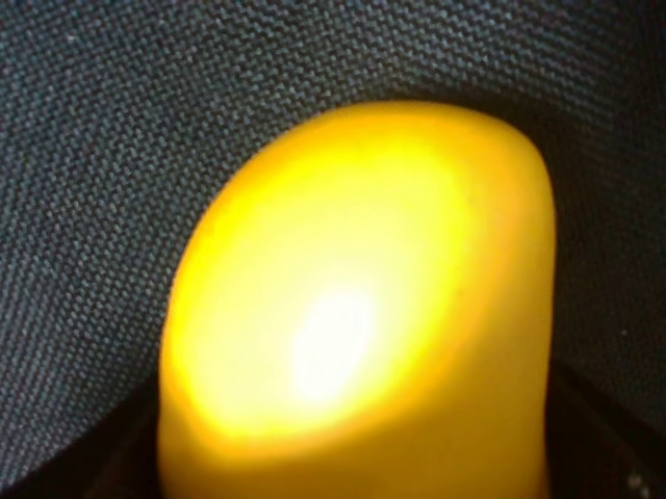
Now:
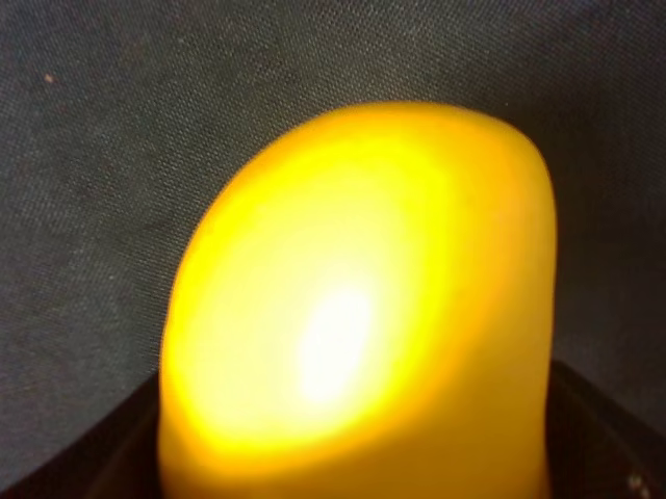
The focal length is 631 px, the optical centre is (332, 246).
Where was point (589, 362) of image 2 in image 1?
out of view
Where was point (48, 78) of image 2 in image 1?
out of view
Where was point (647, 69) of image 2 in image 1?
out of view
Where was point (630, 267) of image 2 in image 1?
out of view
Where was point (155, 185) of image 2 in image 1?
[74, 332]
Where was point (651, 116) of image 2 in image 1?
out of view
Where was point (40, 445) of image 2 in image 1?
out of view
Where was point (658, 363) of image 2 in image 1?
out of view
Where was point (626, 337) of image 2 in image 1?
out of view
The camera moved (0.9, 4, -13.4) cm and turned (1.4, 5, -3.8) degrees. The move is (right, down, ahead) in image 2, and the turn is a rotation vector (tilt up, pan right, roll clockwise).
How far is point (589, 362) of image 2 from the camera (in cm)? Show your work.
Same point in image 1: out of view, so can't triangulate
Depth by eye ~ 29.8 cm
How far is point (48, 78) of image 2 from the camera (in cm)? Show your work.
Same point in image 1: out of view, so can't triangulate
Depth by eye ~ 23.5 cm
